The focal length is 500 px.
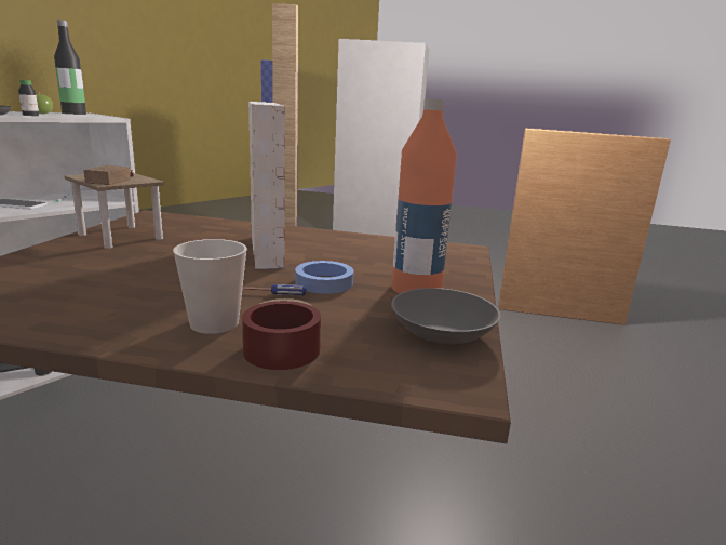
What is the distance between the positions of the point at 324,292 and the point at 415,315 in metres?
0.168

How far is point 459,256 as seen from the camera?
105.2 cm

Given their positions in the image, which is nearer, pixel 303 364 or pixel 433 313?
pixel 303 364

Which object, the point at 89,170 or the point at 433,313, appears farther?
the point at 89,170

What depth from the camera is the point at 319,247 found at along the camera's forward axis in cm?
106.6

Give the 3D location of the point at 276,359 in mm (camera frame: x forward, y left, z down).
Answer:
(578, 100, 101)

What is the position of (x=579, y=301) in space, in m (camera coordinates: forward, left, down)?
(2.457, -1.091, 0.144)

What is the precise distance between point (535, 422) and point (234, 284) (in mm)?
1339

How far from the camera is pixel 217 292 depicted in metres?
0.638

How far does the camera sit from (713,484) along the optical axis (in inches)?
55.09

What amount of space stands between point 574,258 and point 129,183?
2.059 meters

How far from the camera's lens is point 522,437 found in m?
1.571

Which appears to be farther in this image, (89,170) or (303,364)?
(89,170)

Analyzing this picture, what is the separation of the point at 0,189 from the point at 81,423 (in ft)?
2.841

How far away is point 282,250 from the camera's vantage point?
0.911 metres

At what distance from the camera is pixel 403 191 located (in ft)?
2.574

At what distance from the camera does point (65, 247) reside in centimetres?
97.6

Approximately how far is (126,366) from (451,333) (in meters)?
0.387

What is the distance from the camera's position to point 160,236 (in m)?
1.056

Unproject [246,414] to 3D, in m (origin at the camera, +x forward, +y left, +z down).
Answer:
(1.625, 0.376, 0.462)

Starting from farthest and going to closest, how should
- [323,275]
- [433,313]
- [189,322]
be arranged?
[323,275], [433,313], [189,322]

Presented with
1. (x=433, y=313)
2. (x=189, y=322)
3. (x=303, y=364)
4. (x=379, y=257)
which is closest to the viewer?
(x=303, y=364)

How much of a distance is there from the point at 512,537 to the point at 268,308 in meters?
0.956
